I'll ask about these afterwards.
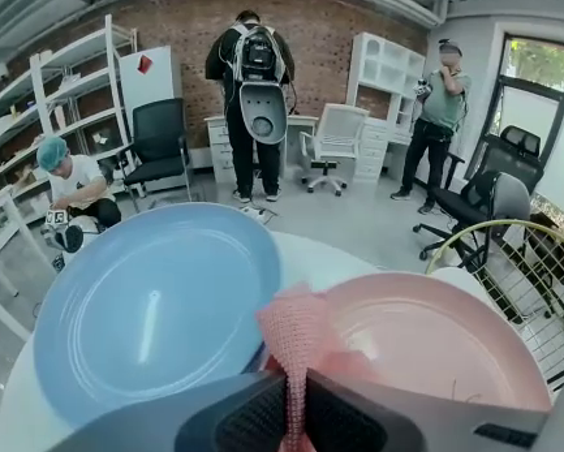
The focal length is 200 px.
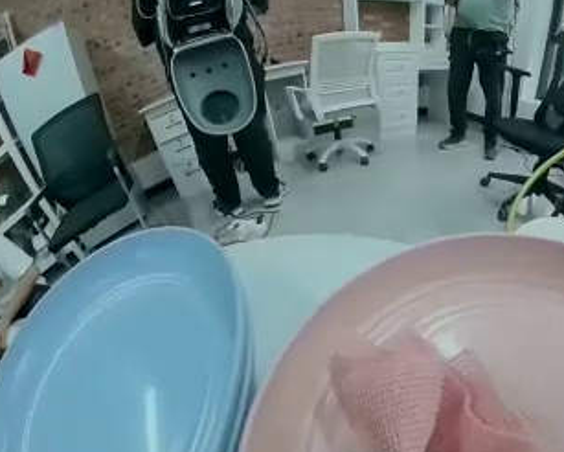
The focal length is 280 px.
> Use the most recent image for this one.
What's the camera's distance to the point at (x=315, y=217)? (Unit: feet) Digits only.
5.2
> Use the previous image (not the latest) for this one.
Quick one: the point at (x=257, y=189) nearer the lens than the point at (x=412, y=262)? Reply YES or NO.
NO
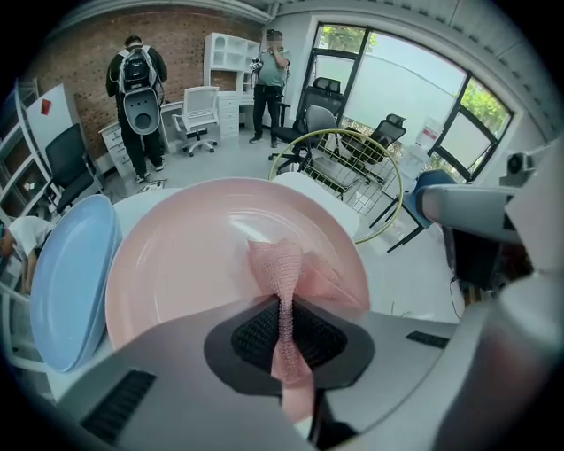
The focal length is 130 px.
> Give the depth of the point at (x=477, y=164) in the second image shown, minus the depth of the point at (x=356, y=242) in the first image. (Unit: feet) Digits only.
1.1
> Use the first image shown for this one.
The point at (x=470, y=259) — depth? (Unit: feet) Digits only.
2.1
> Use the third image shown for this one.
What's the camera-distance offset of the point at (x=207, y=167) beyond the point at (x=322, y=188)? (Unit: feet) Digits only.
2.5
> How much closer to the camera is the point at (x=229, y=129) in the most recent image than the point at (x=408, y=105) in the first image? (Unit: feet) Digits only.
1.5
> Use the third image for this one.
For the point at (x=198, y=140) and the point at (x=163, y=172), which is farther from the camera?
point at (x=198, y=140)
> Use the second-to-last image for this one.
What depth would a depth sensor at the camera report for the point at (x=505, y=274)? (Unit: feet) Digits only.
0.4
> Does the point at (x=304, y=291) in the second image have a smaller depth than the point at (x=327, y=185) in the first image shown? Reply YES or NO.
YES
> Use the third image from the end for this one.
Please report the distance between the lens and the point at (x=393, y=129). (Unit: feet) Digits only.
7.2
